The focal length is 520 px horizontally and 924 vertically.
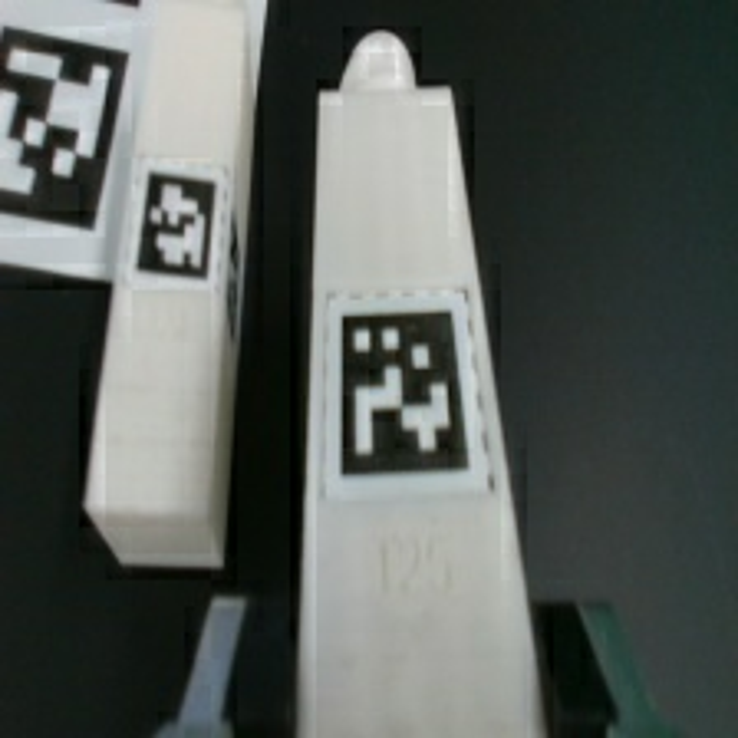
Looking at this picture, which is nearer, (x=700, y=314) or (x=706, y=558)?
(x=706, y=558)

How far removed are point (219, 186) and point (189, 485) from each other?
0.053 m

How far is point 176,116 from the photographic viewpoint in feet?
0.525

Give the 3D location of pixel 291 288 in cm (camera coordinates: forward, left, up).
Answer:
(18.5, 3.0, 1.5)

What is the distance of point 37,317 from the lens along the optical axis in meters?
0.171

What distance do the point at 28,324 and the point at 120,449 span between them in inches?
2.55

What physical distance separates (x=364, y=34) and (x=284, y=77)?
0.119 ft

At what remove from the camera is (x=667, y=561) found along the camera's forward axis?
17.8 cm

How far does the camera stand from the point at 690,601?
0.175 m

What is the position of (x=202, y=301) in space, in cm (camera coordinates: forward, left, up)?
(14.5, 4.8, 1.0)

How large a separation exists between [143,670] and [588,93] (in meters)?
0.213

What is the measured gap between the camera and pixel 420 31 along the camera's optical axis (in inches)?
8.93

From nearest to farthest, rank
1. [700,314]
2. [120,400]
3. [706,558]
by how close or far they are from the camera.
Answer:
[120,400] → [706,558] → [700,314]

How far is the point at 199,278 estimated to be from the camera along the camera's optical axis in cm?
14.7

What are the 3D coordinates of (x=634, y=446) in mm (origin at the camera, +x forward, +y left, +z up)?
(187, -93, -17)

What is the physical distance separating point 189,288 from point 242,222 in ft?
0.116

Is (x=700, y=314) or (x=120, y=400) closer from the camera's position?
(x=120, y=400)

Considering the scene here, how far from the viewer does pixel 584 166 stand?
218 mm

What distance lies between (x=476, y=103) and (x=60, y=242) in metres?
0.160

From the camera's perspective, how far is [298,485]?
167 millimetres

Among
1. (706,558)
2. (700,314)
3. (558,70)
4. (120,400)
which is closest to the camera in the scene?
(120,400)

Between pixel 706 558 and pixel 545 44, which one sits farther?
pixel 545 44

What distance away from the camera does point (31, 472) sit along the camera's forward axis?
0.158 metres
